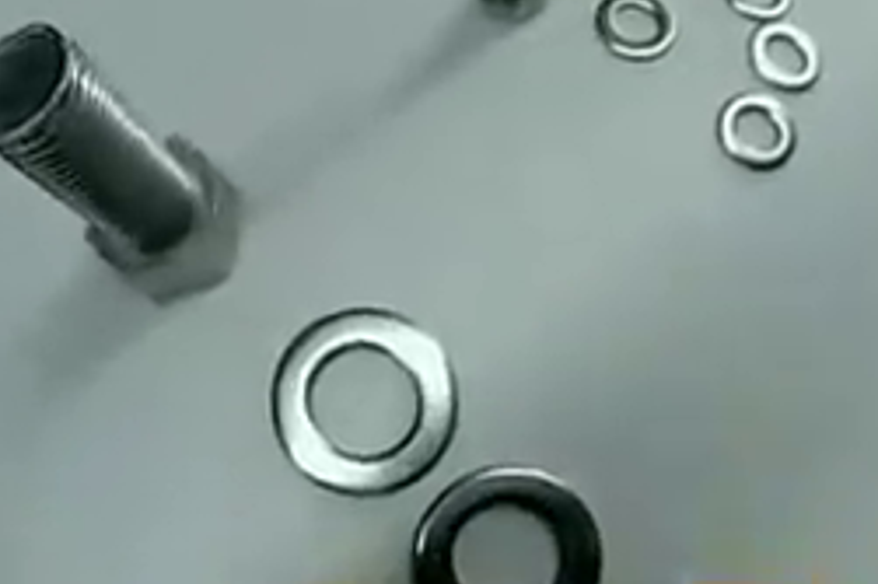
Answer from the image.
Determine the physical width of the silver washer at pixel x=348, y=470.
About 3.6 centimeters.
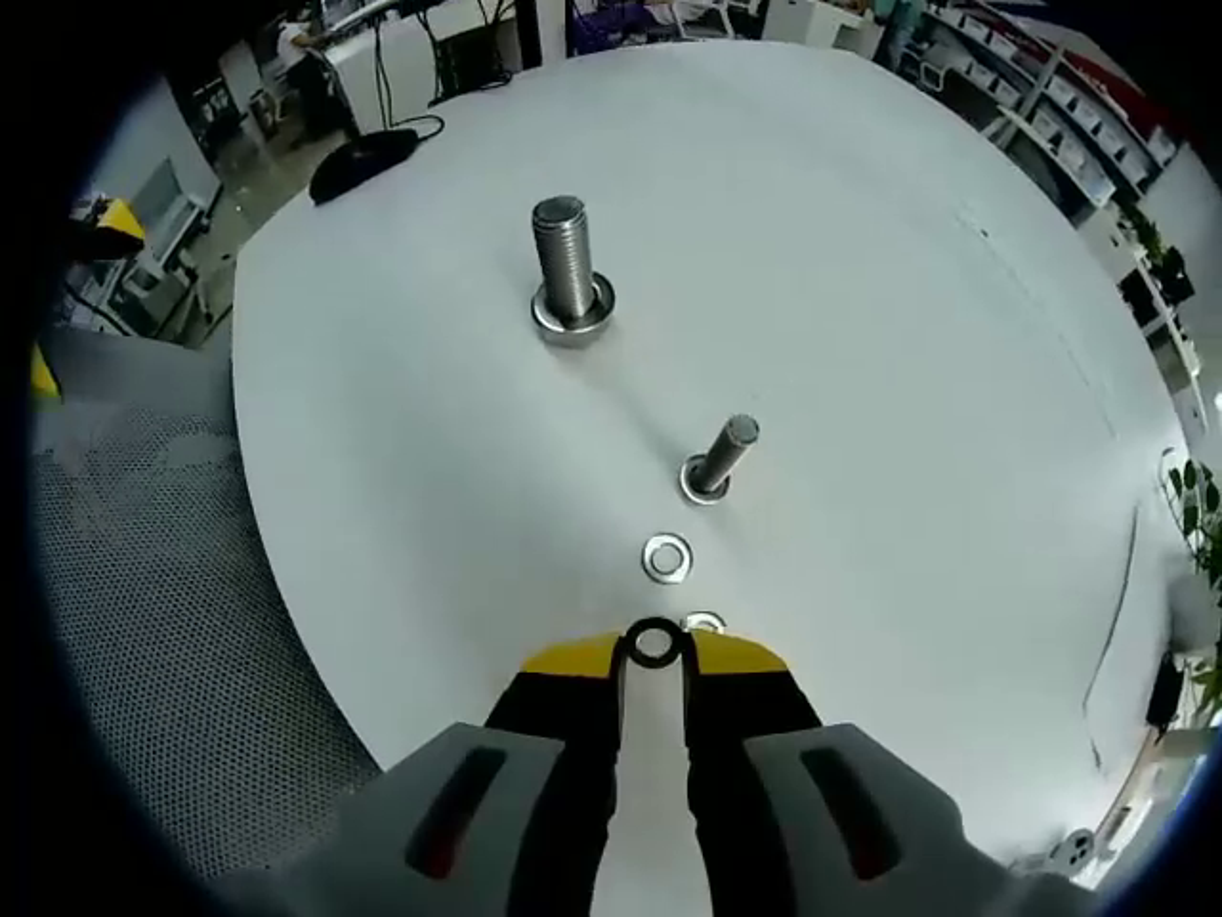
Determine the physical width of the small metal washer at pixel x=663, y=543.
About 1.9 centimeters.
